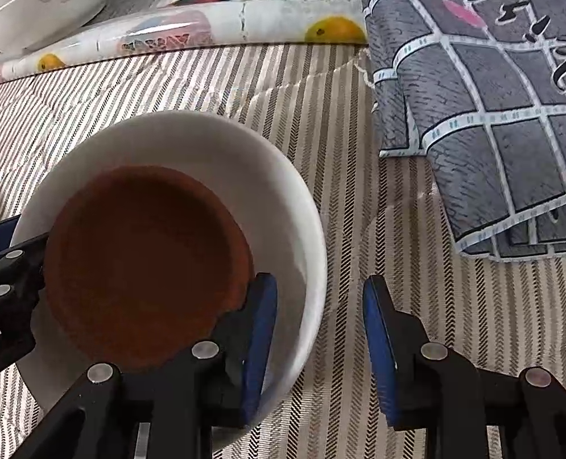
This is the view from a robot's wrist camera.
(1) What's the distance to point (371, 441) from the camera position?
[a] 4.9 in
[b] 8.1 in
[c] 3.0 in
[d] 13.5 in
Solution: a
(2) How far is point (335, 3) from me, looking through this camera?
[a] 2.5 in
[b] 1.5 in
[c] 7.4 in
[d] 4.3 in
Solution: c
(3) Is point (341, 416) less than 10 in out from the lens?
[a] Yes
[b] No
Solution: a
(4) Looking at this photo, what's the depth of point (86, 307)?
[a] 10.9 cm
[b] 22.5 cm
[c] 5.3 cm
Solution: a
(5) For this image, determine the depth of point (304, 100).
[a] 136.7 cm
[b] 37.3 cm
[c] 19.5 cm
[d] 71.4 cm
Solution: c
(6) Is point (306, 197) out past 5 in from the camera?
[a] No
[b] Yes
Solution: a
